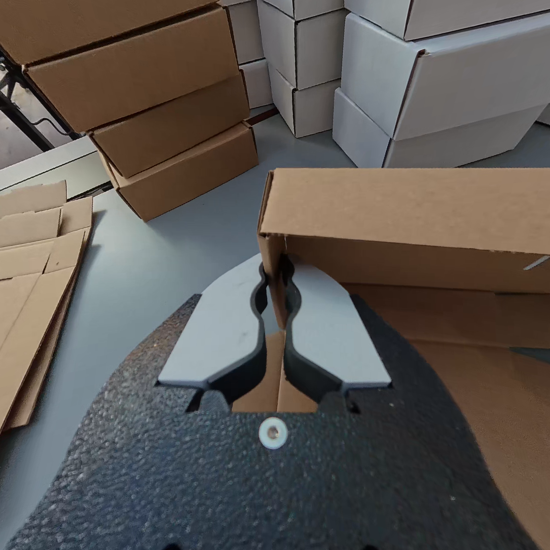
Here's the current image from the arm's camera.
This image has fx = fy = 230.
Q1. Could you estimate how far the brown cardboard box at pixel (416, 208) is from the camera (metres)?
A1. 0.09 m.

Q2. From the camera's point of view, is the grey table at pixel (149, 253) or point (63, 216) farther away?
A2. Point (63, 216).

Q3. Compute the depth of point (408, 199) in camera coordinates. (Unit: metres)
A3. 0.09 m.

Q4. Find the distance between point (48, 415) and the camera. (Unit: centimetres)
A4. 16 cm.

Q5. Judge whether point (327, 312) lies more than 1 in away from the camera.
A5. Yes.

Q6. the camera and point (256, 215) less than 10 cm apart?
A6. No.

